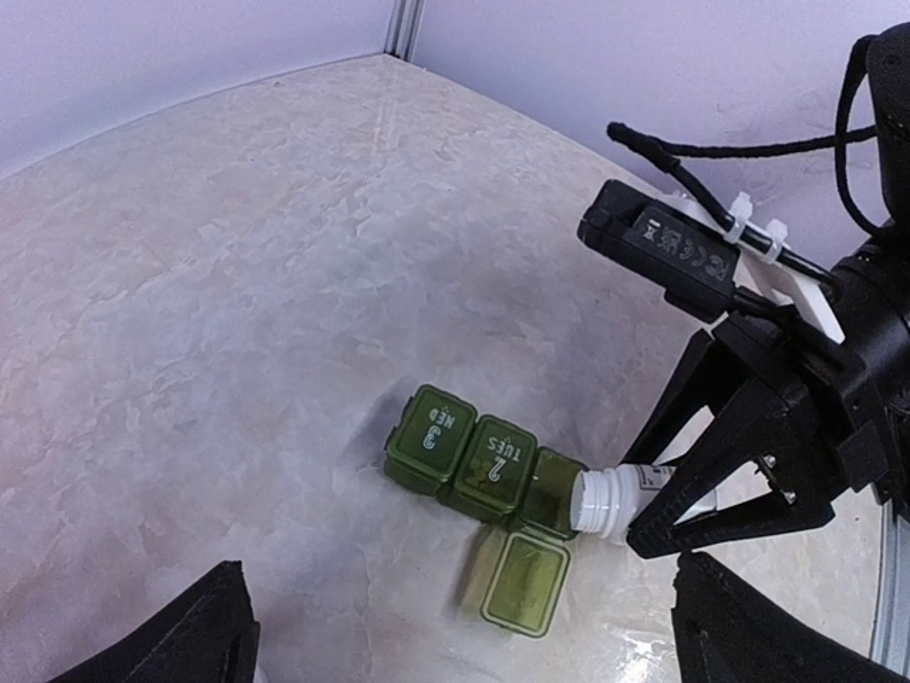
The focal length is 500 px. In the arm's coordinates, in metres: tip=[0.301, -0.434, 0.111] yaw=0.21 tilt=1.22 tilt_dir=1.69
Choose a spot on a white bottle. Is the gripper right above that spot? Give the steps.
White bottle: at (605, 501)
Spot straight below the gripper: (401, 655)
Gap right in the picture ≈ 0.070 m
Gap up in the picture ≈ 0.052 m
Picture right, in the arm's axes = (cos(yaw), sin(yaw)) = (cos(0.21), sin(0.21)) = (0.978, 0.208)
Picture up, in the arm's axes = (-sin(yaw), cos(yaw)) = (-0.208, 0.978)
Move = gap right · picture right + gap up · picture up = 0.070 · (0.978, 0.208) + 0.052 · (-0.208, 0.978) = (0.058, 0.065) m
Target = tip + move = (0.301, -0.434) + (0.058, 0.065) = (0.359, -0.369) m
Length of the move = √(0.058² + 0.065²) = 0.087 m
Lined up (within 0.02 m)? 0.087 ≥ 0.02, so no
